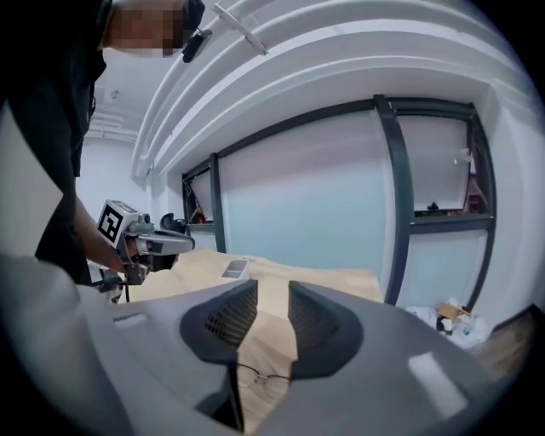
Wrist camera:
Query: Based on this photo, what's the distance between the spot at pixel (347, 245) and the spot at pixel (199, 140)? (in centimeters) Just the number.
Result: 169.0
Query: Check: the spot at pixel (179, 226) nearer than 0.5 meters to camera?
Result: No.
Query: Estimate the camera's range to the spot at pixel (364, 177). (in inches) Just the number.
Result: 30.8
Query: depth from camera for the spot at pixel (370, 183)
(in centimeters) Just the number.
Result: 76.7
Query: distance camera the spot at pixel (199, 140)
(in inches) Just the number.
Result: 44.1
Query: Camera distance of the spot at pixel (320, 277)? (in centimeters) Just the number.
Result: 53.0
